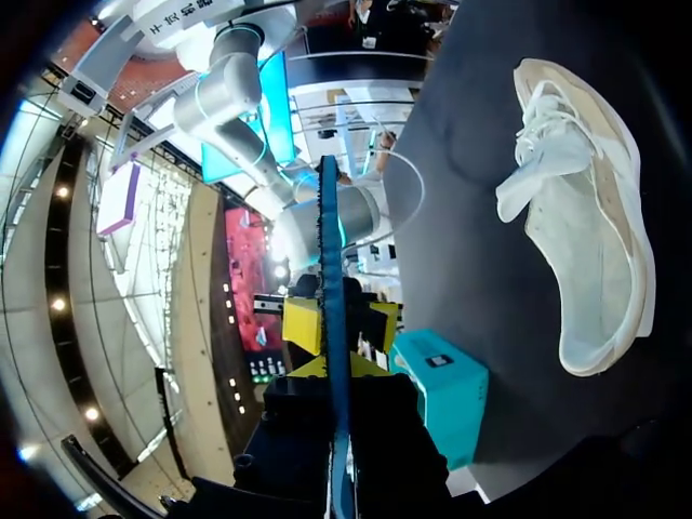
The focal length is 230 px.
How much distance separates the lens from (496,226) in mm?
307

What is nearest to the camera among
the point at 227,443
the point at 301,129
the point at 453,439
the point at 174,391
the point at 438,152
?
the point at 453,439

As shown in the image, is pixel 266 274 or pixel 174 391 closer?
pixel 174 391

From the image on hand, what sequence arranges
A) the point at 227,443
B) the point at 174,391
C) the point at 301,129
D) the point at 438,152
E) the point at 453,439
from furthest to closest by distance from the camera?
the point at 227,443 > the point at 174,391 > the point at 301,129 > the point at 438,152 > the point at 453,439

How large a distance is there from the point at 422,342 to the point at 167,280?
562.7 centimetres

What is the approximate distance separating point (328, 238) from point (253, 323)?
22.253 ft

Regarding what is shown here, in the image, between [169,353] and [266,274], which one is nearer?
[169,353]

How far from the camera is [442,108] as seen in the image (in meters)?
0.366

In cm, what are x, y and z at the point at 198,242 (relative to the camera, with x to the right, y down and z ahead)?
(-382.4, -58.7, 514.4)

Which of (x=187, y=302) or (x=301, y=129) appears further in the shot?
(x=187, y=302)

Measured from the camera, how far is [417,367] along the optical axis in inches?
17.52

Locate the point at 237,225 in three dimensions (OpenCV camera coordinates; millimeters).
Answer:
(-3020, -1124, 5949)

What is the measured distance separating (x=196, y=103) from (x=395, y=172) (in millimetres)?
692

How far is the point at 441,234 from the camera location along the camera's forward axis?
0.520 m

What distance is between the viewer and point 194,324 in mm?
4685

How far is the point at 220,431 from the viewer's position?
4.239 metres

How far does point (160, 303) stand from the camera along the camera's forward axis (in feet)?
13.026

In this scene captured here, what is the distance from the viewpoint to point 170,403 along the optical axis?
3364mm

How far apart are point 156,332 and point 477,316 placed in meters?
5.747

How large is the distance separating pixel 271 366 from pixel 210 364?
1.979 m

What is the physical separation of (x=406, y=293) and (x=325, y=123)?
3.500 metres

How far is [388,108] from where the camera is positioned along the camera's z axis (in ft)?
5.271

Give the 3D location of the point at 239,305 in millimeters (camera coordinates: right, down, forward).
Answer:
(-3019, 1173, 6089)
